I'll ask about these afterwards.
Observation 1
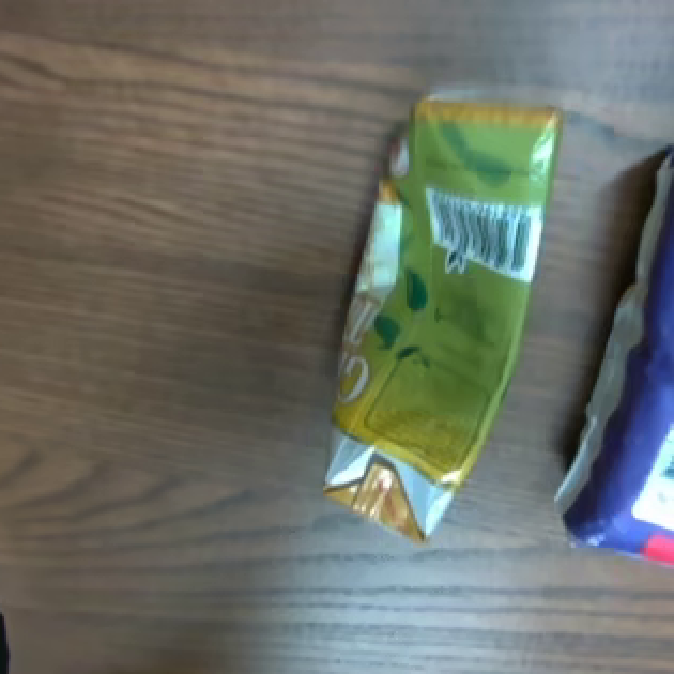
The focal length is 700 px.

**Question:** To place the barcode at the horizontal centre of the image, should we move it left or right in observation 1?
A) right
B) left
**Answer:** B

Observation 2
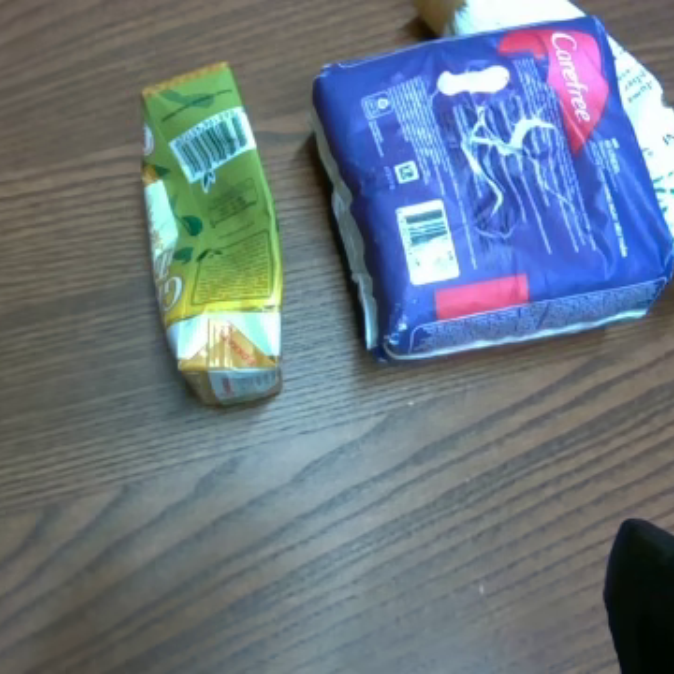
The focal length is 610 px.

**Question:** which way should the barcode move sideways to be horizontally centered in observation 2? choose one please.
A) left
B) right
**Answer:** B

